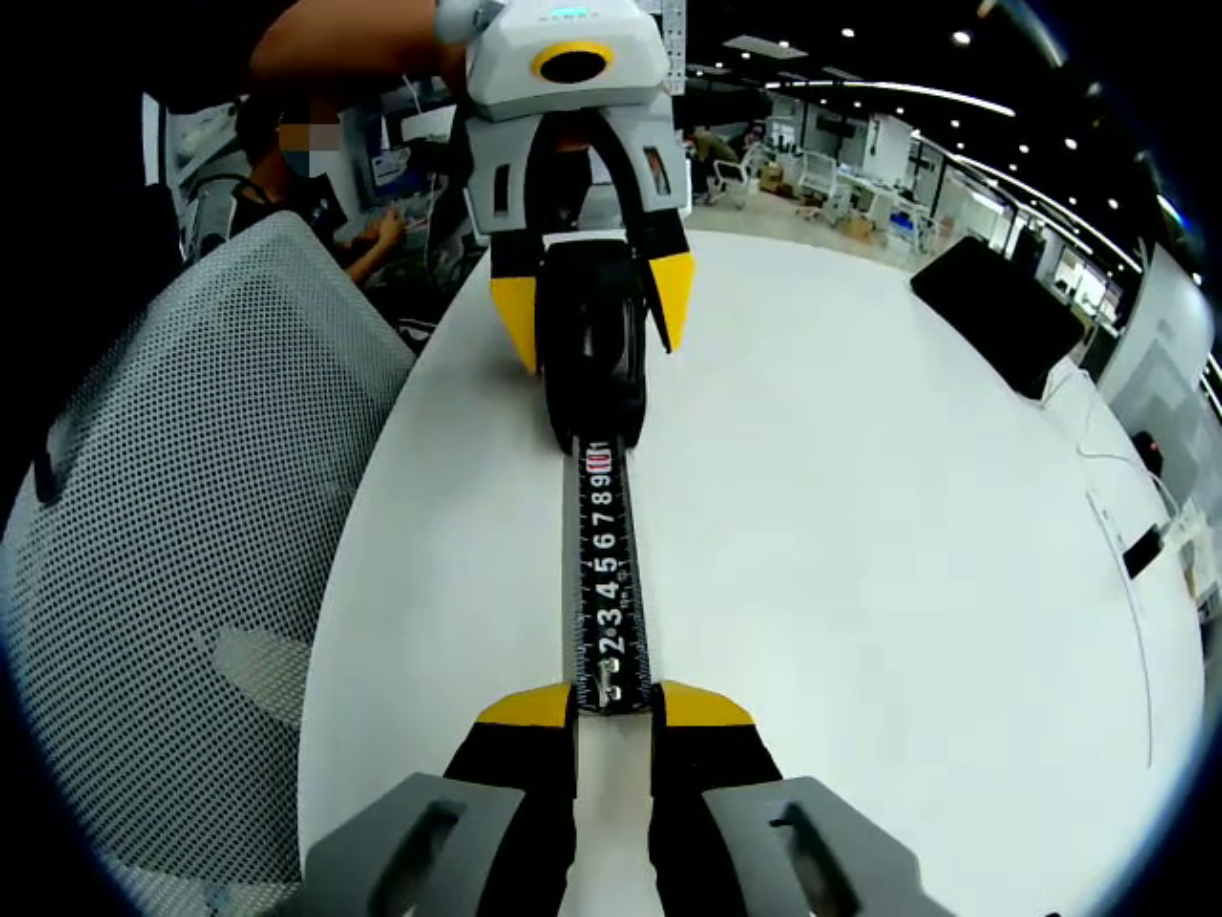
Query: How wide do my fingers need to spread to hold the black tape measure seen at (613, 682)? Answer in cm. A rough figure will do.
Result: 2 cm, roughly.
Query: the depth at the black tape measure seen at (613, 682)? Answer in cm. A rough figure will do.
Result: Approximately 11 cm.
